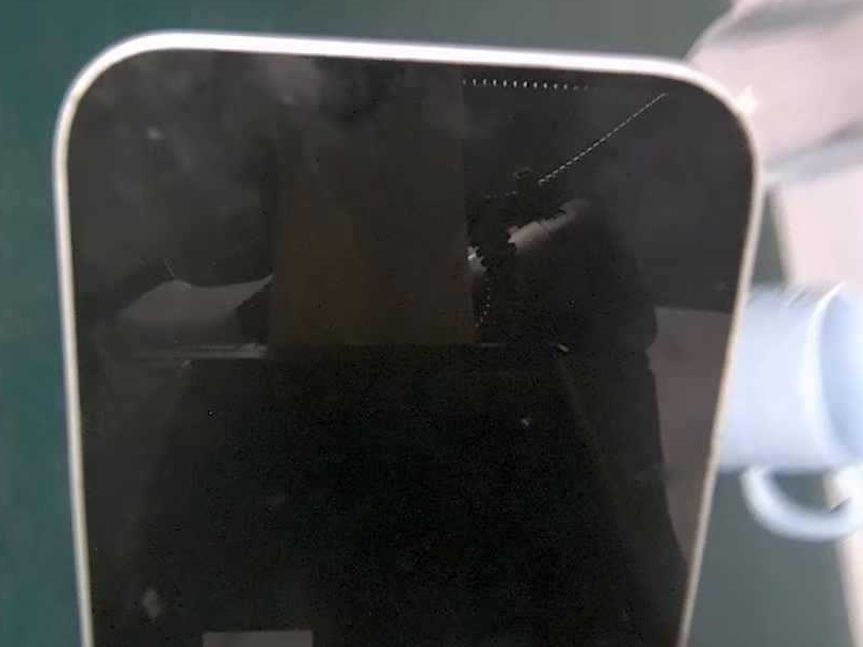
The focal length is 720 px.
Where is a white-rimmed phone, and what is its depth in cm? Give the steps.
Pixel: (404, 258)
Endpoints: (76, 487), (708, 487)
Size in the image = 708 - 76 = 632 px
True size ≈ 7.0 cm
Distance from the camera = focal length × true size / size in the image = 720 × 7.0 / 632 = 8.0 cm
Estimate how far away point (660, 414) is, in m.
0.079
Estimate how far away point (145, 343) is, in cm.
7.4
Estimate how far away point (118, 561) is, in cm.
7.8
